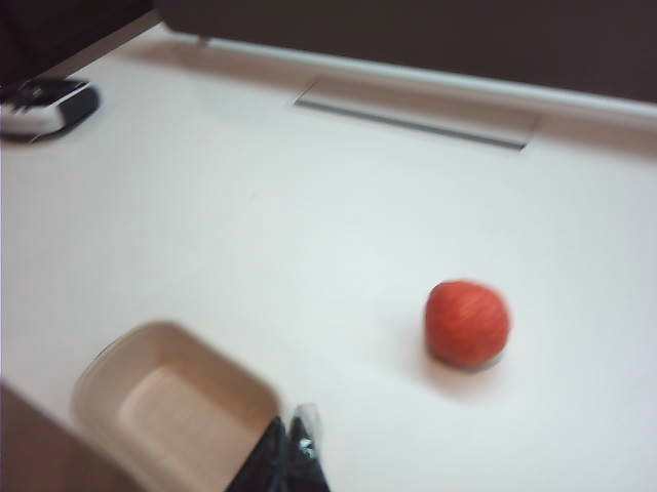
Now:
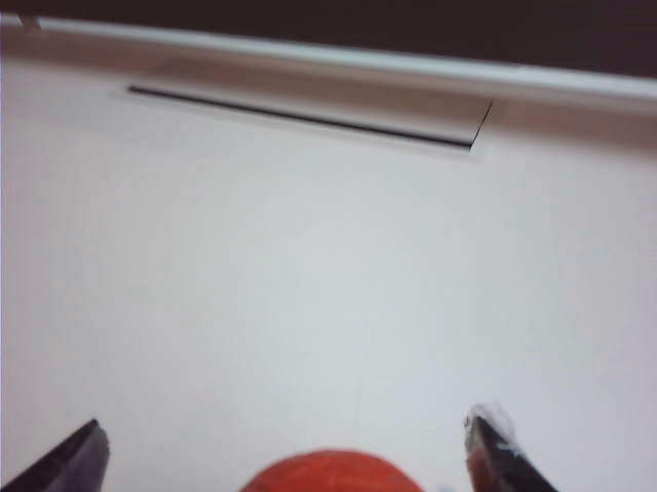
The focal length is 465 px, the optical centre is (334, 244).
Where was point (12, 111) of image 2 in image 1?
[224, 118]
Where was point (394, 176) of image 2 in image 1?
[475, 168]
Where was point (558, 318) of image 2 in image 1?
[560, 248]
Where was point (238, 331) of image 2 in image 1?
[398, 250]
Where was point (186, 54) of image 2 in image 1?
[324, 72]
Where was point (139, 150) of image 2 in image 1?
[316, 148]
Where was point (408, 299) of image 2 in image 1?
[483, 237]
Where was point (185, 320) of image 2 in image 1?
[370, 244]
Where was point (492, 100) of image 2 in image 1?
[540, 114]
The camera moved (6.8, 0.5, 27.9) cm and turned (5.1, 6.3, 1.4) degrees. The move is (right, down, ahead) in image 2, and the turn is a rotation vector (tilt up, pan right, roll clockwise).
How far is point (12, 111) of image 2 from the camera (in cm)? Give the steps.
Same point in image 1: (224, 118)
Lens distortion: small
With the camera's turn undone = (224, 118) rotated by (-5.1, -6.3, -1.4) degrees = (168, 162)
Parallax in x = 168 - 12 = 156 px
Pixels from centre = 168 - 334 = -166 px
Depth = (focal length · move right - pixels from centre · move ahead) / parallax = (465 · 6.8 - (-166) · 27.9) / 156 = (3162 - (-4631.4)) / 156 = 7793.4 / 156 = 50.0 cm
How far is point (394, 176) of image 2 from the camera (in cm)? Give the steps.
Same point in image 1: (475, 168)
Lens distortion: small
With the camera's turn undone = (475, 168) rotated by (-5.1, -6.3, -1.4) degrees = (418, 209)
Parallax in y = 209 - 176 = 33 px
Pixels from centre = 209 - 244 = -35 px
Depth = (focal length · move down - pixels from centre · move ahead) / parallax = (465 · 0.5 - (-35) · 27.9) / 33 = (232.5 - (-976.5)) / 33 = 1209 / 33 = 36.6 cm
